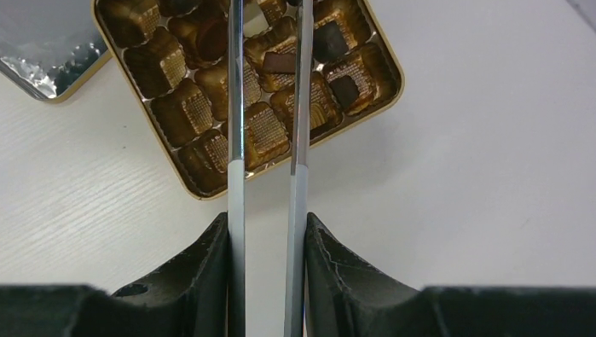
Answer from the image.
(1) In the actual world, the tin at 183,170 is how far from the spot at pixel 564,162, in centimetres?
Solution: Somewhere around 40.5 centimetres.
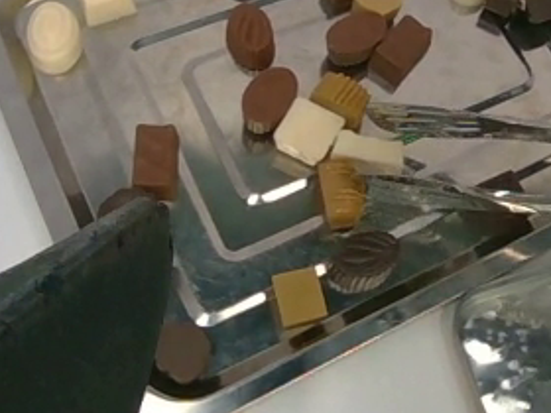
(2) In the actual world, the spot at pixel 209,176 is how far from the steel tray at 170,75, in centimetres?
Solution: Somewhere around 6.0 centimetres.
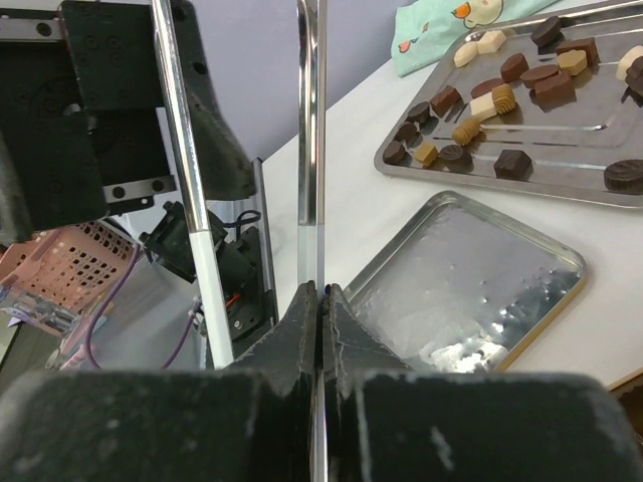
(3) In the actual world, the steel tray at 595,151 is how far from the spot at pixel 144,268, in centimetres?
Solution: Somewhere around 80.6 centimetres.
